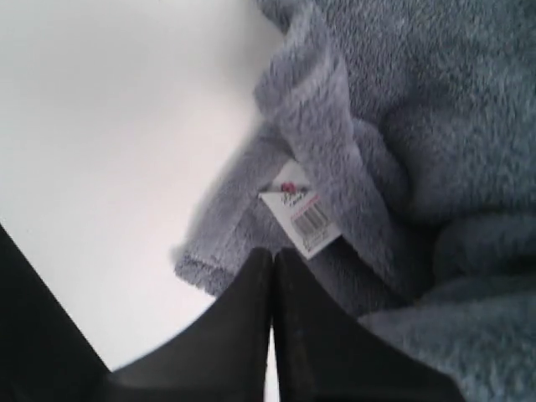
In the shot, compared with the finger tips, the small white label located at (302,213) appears higher.
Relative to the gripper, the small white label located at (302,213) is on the right.
